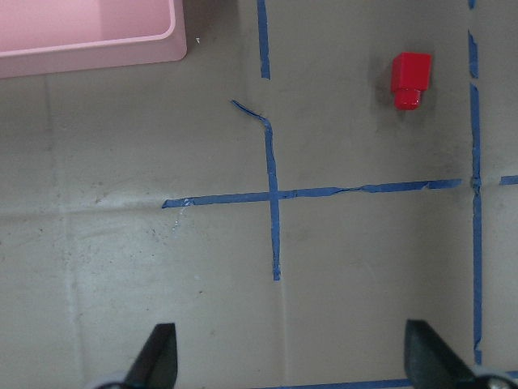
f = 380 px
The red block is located 33.9 cm from the end effector's fingertips.
